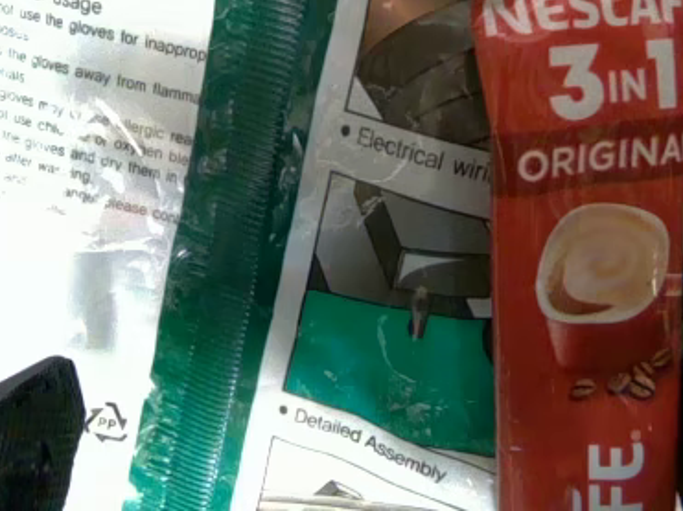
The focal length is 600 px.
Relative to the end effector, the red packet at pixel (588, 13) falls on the right.
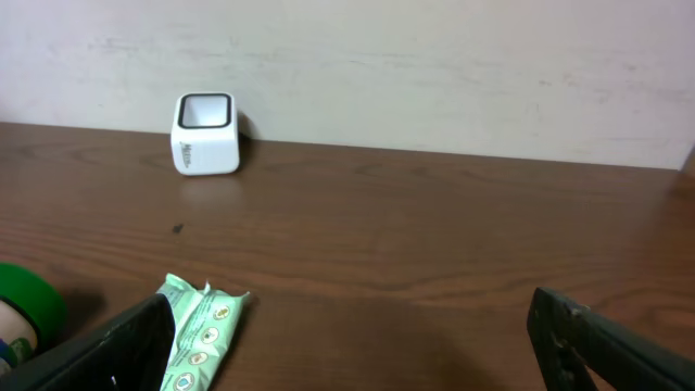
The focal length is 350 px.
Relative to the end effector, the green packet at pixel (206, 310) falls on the left.
